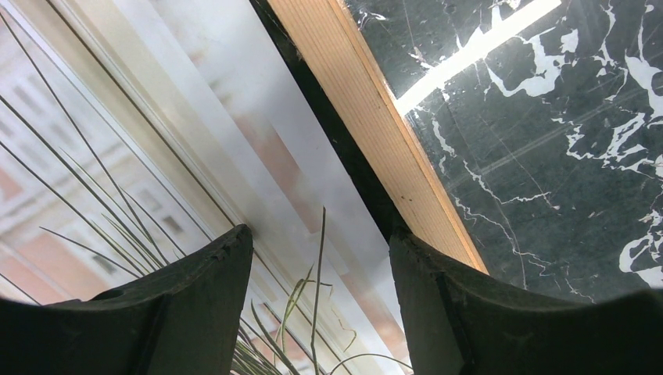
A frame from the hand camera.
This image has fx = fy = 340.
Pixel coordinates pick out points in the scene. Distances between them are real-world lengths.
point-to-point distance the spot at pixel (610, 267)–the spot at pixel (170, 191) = 21 centimeters.
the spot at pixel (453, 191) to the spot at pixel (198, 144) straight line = 11 centimeters.
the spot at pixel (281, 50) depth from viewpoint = 11 centimeters.
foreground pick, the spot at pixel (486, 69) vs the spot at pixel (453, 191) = The spot at pixel (486, 69).
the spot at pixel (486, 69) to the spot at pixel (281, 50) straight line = 7 centimeters.
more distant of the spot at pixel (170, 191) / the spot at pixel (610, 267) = The spot at pixel (610, 267).
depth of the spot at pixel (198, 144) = 13 centimeters.
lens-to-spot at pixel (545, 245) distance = 16 centimeters.
